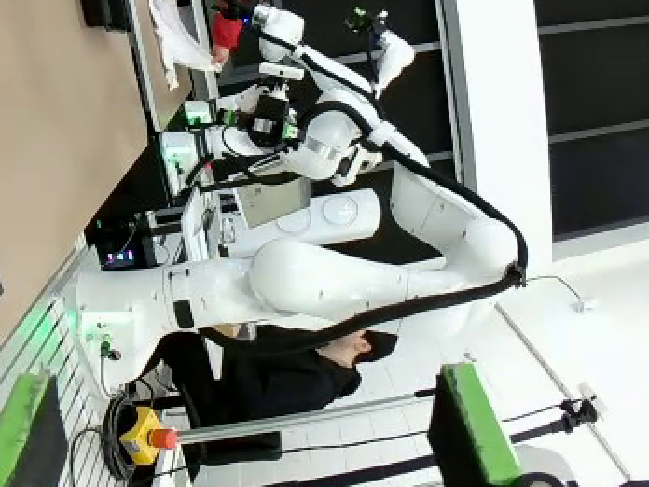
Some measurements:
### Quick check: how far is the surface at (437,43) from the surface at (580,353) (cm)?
253.0

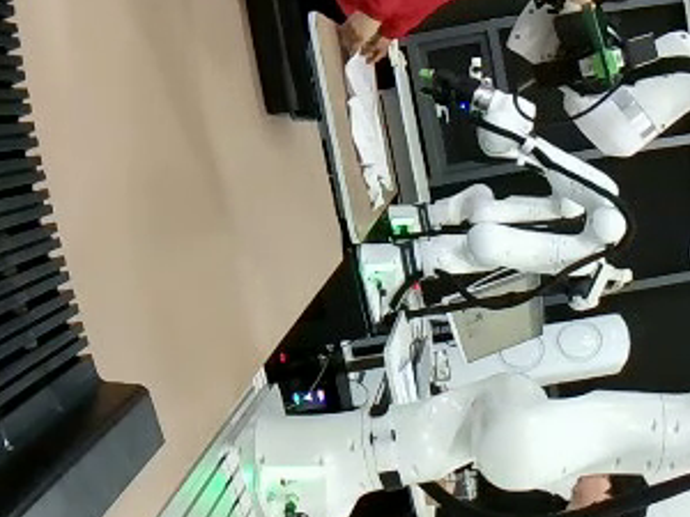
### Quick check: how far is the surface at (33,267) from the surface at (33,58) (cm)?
12.7

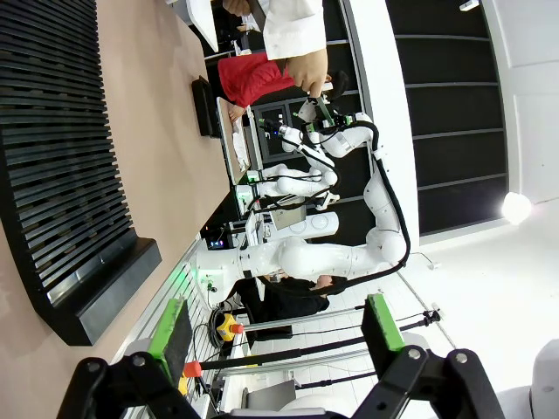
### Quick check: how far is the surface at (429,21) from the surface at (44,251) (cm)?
569.2

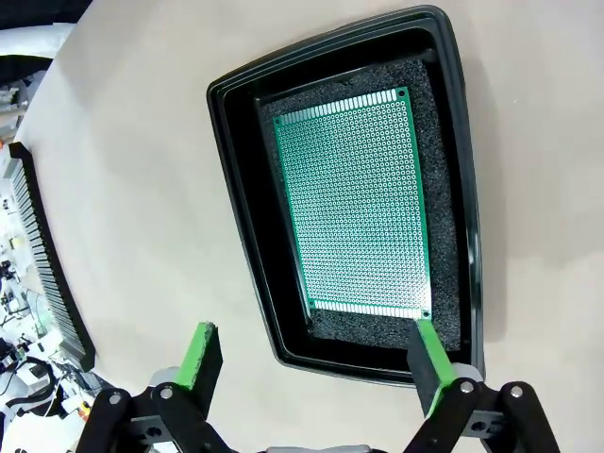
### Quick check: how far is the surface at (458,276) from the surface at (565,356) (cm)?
9.1

